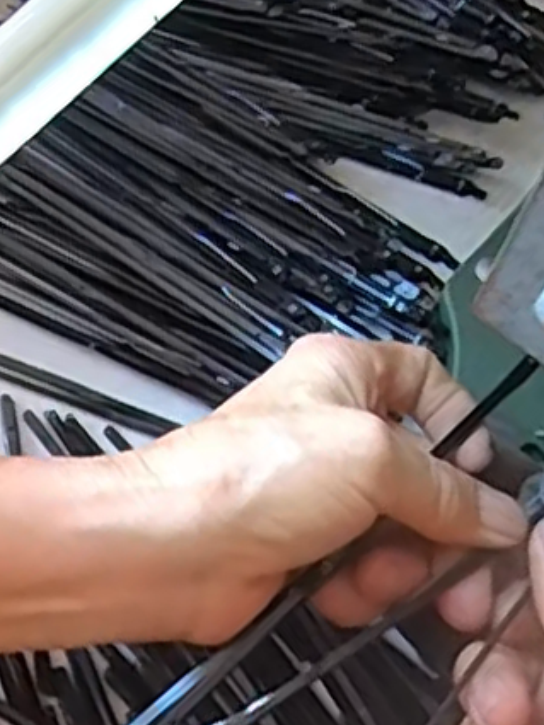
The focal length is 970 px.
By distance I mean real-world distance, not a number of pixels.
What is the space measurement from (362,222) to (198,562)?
0.183 metres

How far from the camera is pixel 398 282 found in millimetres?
376

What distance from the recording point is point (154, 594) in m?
0.244

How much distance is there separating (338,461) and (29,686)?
0.131 meters

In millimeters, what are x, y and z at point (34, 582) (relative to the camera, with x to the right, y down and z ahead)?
(-58, 52, 242)

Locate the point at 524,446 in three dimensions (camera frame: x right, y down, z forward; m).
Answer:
(0.083, 0.026, 0.341)

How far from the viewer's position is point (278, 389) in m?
0.267

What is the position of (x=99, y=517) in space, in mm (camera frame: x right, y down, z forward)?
(-41, 36, 238)

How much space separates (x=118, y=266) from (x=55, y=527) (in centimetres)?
15.2

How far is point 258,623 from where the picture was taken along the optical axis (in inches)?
10.41

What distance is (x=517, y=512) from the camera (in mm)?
282

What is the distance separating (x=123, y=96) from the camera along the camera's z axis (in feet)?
1.350

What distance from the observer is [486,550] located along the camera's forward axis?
276 millimetres

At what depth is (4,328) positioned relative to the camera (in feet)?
1.194

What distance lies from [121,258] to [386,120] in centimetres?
13.9

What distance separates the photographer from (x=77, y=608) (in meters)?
0.245

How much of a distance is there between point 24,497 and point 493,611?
0.125 metres

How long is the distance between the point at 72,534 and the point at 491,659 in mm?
110
